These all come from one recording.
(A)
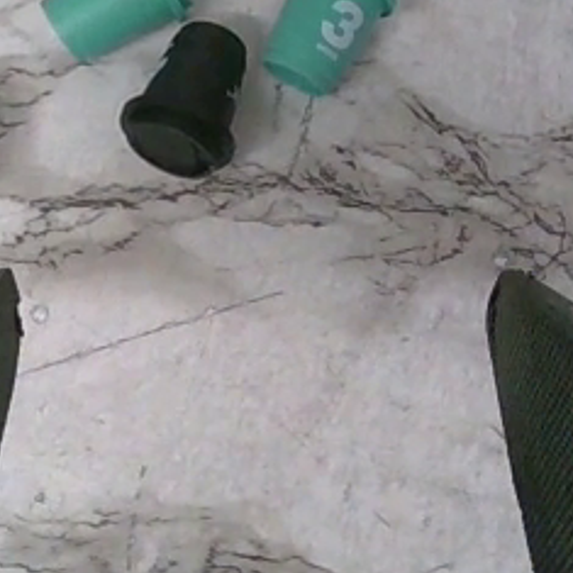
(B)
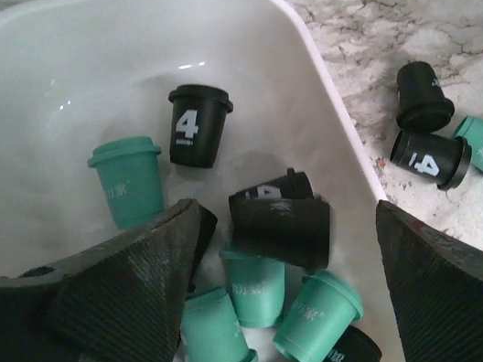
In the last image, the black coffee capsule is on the right.
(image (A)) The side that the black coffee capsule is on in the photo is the left.
